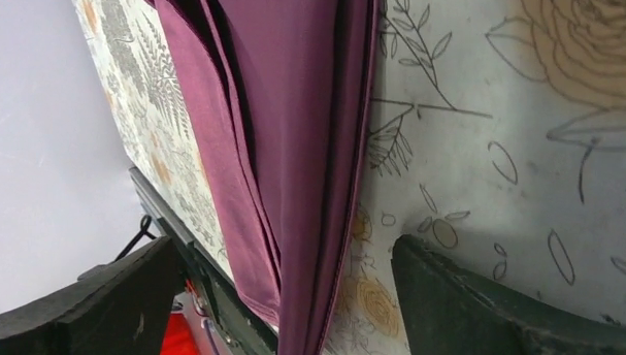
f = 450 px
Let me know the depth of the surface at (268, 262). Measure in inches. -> Looks like 9.8 inches.
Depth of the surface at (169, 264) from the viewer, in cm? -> It's 13.5 centimetres away.
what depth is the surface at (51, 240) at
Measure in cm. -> It's roughly 75.4 centimetres from the lens.
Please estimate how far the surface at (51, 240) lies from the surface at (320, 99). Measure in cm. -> It comes to 78.6 centimetres.
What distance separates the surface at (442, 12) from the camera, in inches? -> 4.2 inches, roughly.
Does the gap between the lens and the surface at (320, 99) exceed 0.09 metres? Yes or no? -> yes
